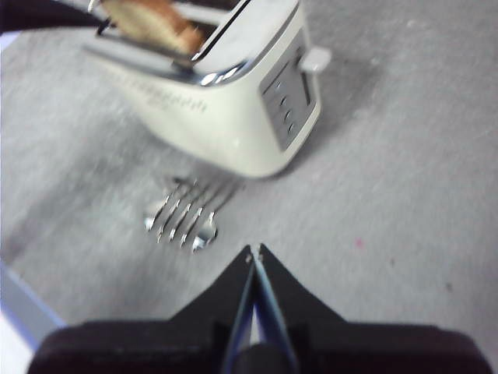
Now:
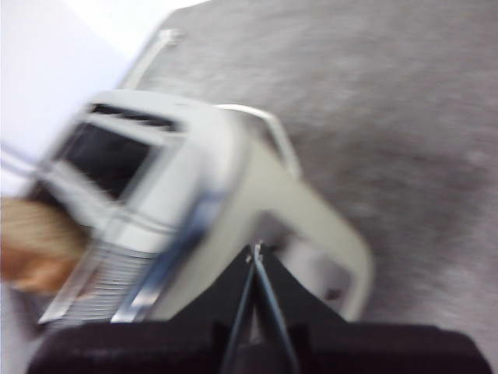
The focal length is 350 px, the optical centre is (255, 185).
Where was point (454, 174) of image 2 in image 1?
[360, 68]
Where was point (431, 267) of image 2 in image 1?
[344, 109]
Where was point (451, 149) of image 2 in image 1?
[360, 57]
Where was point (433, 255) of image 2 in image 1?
[345, 105]
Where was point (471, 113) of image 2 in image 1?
[371, 40]
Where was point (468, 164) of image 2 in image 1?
[367, 64]
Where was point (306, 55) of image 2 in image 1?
out of view
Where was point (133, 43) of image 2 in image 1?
out of view
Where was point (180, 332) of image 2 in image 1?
on the gripper
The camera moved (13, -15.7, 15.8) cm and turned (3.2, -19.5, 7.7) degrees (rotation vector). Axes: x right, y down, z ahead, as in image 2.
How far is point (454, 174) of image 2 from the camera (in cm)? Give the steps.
Same point in image 1: (360, 68)
Lens distortion: small
Without the rotation = (360, 68) rotated by (-3.2, 19.5, -7.7) degrees = (487, 48)
Parallax in y = 48 - 174 = -126 px
Pixels from centre = 48 - 185 = -137 px
Depth = (focal length · move down - pixels from centre · move ahead) / parallax = (350 · (-15.7) - (-137) · 15.8) / (-126) = (-5495 - (-2164.6)) / (-126) = -3330.4 / (-126) = 26.4 cm
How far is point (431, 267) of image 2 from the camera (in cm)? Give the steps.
Same point in image 1: (344, 109)
Lens distortion: small
Without the rotation = (344, 109) rotated by (-3.2, 19.5, -7.7) degrees = (474, 97)
Parallax in y = 97 - 267 = -170 px
Pixels from centre = 97 - 185 = -88 px
Depth = (focal length · move down - pixels from centre · move ahead) / parallax = (350 · (-15.7) - (-88) · 15.8) / (-170) = (-5495 - (-1390.4)) / (-170) = -4104.6 / (-170) = 24.1 cm
